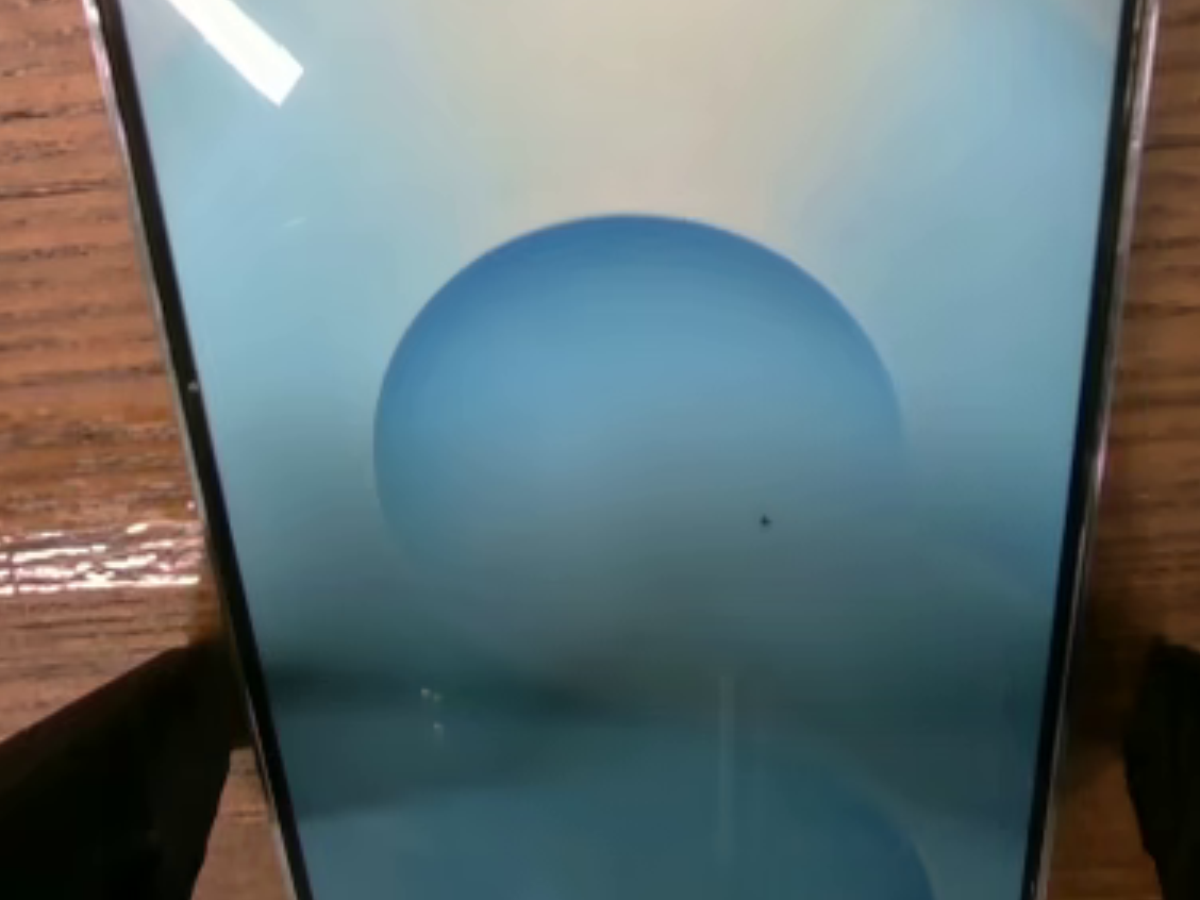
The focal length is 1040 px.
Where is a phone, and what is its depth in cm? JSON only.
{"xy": [630, 97], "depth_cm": 7.5}
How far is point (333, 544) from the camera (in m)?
0.087
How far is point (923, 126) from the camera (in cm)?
7.5
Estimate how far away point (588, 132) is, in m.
0.076
